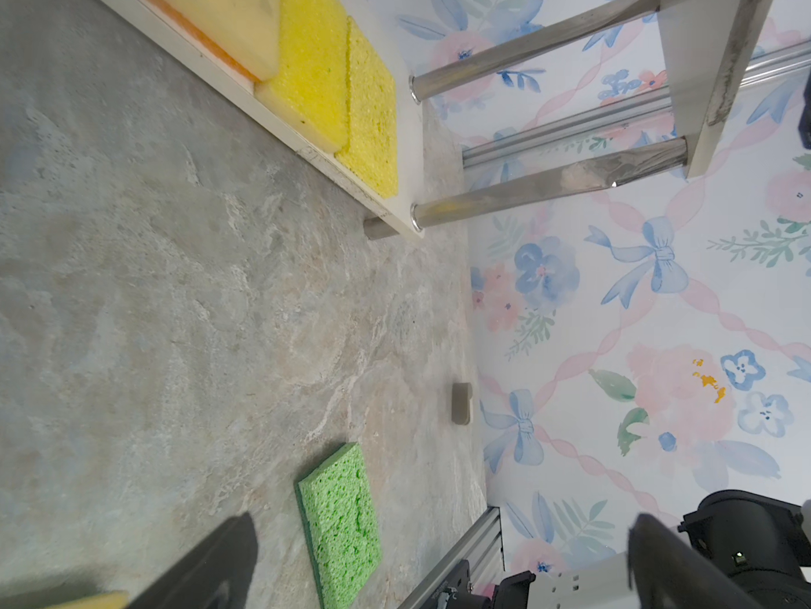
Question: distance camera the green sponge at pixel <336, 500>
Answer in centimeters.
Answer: 34.2

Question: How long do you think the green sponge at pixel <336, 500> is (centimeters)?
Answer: 12.0

